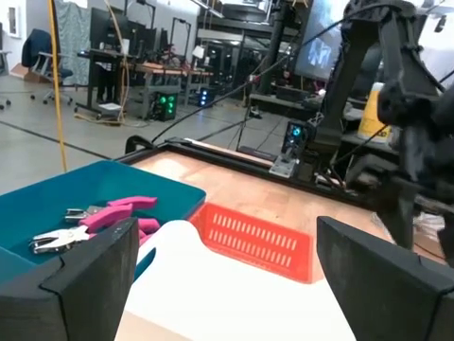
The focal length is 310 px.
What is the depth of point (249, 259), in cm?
43.7
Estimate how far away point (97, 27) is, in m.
3.708
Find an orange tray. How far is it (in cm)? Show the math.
Position in the image: (246, 238)
Opposite edges: (189, 219), (311, 260)
Span in the image = sqrt((311 - 189)**2 + (260 - 219)**2) = 129 px
Physical span ~ 17.0 cm
Distance from the camera = focal length * physical span / span in the image = 310 * 17.0 / 129 = 40.9 cm
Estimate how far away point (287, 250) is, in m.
0.424
